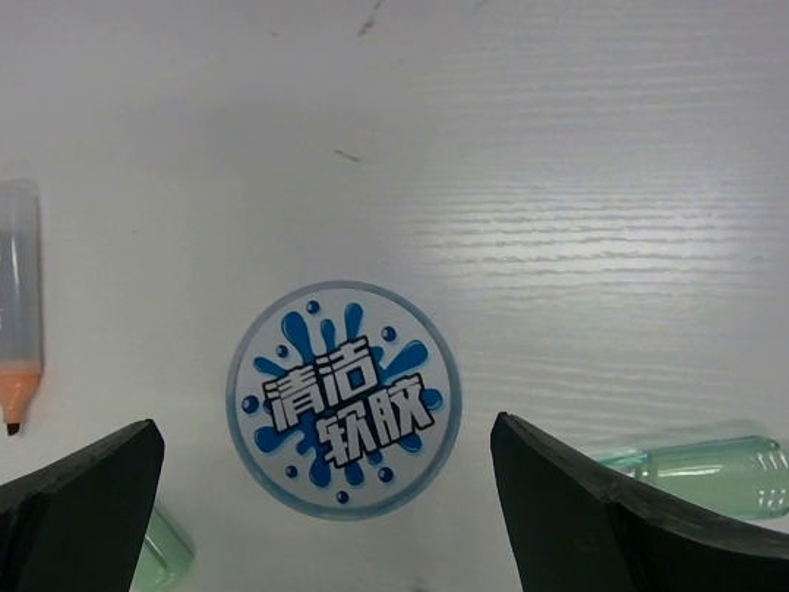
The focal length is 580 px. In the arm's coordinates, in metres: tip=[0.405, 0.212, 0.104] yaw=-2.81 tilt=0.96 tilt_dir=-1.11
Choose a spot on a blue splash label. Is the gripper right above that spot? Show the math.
Blue splash label: pixel (344, 396)
Where the gripper would land: (369, 419)
Error right in the picture ≈ -0.010 m
Error up in the picture ≈ 0.009 m
Picture right, in the arm's axes = (cos(yaw), sin(yaw)) = (cos(-2.81), sin(-2.81)) = (-0.946, -0.326)
Picture up, in the arm's axes = (-sin(yaw), cos(yaw)) = (0.326, -0.946)
Move = error right × picture right + error up × picture up = -0.010 × (-0.946, -0.326) + 0.009 × (0.326, -0.946) = (0.012, -0.005) m
New position = tip + move = (0.405, 0.212) + (0.012, -0.005) = (0.417, 0.207) m
Distance to move = √(0.012² + (-0.005)²) = 0.013 m
Lined up (within 0.02 m)? 0.013 < 0.02, so yes
